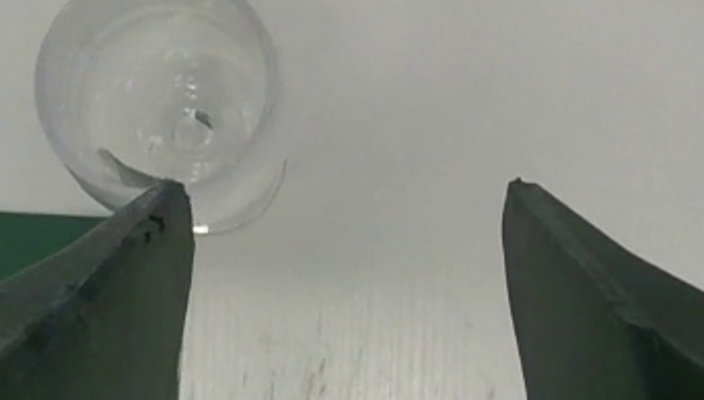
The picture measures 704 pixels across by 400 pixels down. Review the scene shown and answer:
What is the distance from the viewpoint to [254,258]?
0.39m

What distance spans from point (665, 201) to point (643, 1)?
0.315ft

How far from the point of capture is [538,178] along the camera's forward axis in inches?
16.05

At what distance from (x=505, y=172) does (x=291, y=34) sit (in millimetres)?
116

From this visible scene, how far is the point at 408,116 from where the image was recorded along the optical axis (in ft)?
1.32

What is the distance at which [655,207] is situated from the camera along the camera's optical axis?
412 millimetres

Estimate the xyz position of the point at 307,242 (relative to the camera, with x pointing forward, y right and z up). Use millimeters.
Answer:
(395, -19, -17)

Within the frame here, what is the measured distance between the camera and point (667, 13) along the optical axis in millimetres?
420

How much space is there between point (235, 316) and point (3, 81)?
145 mm

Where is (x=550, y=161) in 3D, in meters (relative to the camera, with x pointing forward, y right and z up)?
(0.409, 0.091, 0.018)

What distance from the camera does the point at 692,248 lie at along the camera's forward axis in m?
0.41

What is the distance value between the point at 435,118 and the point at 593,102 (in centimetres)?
7.6

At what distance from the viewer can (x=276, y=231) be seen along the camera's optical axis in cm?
39.4

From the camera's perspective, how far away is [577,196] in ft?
1.34

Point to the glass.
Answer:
(151, 79)

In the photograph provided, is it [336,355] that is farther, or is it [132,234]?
[336,355]
